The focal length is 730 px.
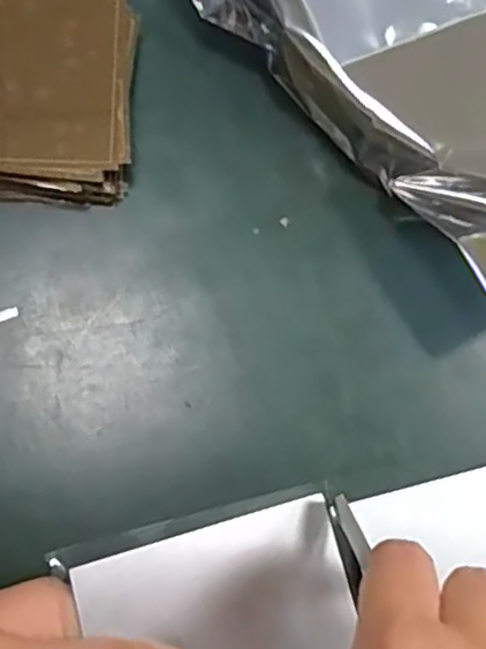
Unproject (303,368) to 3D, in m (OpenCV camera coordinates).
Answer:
(0.024, 0.018, 0.307)

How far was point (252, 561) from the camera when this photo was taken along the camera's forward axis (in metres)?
0.28

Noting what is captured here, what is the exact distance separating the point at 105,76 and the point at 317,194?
4.00 inches

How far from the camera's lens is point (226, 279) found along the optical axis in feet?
1.02

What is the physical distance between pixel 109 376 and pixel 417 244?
5.59 inches

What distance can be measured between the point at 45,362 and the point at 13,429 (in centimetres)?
3.0

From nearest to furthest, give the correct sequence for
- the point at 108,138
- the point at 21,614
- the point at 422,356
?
the point at 21,614
the point at 108,138
the point at 422,356

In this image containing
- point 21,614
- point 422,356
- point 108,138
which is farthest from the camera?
point 422,356

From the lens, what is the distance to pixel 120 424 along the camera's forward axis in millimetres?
293

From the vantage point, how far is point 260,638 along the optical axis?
271mm

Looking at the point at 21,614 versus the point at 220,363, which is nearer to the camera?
the point at 21,614

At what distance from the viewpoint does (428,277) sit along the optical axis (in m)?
0.32

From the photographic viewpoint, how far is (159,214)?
31.0cm

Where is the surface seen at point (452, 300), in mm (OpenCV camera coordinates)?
(87, -10, 322)

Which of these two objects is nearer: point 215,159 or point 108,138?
point 108,138

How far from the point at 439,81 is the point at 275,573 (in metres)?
0.20

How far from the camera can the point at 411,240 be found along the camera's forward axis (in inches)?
12.73

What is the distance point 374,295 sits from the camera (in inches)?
12.51

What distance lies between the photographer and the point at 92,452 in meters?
0.29

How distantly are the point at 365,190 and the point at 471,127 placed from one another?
0.161 feet

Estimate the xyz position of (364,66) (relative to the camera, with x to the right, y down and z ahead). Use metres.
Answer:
(0.046, -0.099, 0.287)
